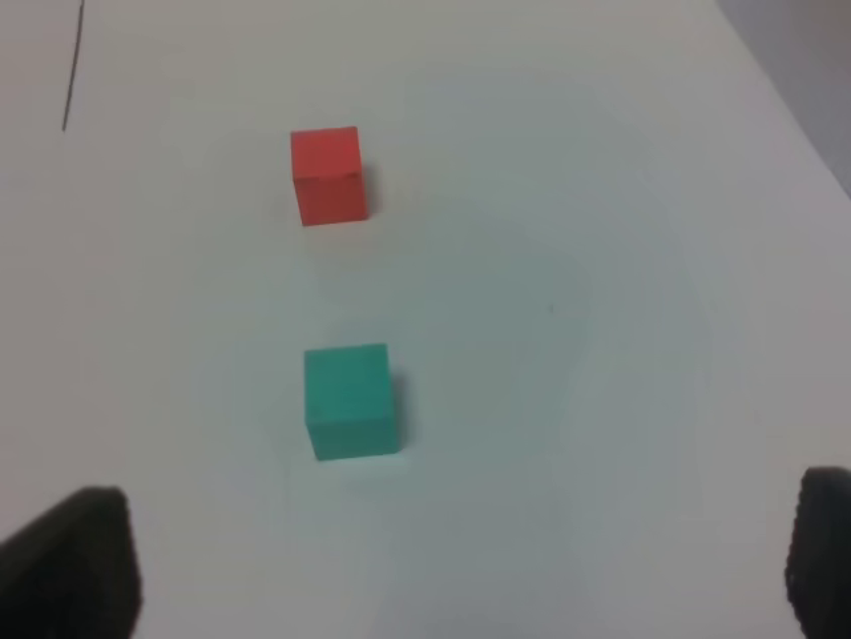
<question>Viewing this photo on a small screen that starts at the top and scrolls down, which of the teal-green cube at [350, 412] or the red block at [326, 153] comes into view first?</question>
<answer>the red block</answer>
<question>If the items were listed from top to bottom as they appear in the image, would the teal-green cube at [350, 412] come after the red block at [326, 153]?</question>
<answer>yes</answer>
